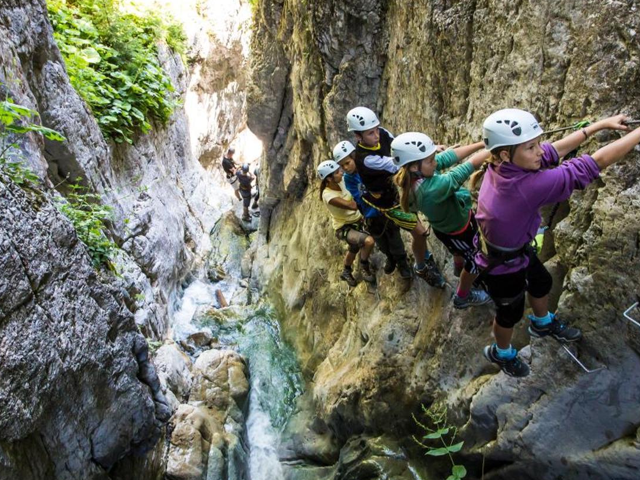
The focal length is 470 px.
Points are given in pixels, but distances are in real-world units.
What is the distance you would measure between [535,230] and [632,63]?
54.6 inches

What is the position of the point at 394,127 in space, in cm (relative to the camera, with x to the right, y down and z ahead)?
(109, -173, 722)

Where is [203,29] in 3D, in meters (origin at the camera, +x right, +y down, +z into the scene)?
(-4.53, -8.09, 17.29)

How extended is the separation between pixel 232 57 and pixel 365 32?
44.9ft

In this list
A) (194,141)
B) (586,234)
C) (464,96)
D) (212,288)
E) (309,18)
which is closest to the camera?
(586,234)

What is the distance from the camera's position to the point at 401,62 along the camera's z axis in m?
6.84

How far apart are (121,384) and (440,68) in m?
5.35

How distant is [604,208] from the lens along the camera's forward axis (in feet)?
12.6

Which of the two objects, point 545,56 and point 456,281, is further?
point 456,281

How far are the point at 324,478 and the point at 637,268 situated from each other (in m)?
5.91

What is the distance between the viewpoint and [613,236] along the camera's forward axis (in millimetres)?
3788

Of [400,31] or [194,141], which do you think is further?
[194,141]

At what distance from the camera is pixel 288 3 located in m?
10.3

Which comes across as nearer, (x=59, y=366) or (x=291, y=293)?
(x=59, y=366)

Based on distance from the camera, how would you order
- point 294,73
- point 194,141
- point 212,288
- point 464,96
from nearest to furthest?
1. point 464,96
2. point 294,73
3. point 212,288
4. point 194,141

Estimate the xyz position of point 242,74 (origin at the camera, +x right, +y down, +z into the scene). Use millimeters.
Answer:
(-3714, -7702, 21106)

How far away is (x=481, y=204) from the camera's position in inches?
148

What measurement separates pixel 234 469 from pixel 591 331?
253 inches

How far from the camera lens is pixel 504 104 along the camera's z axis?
469 cm

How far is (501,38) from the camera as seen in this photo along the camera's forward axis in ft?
15.4

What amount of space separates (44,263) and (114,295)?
1.21m

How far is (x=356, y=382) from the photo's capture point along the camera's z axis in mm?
7179

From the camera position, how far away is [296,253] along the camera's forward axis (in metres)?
12.0
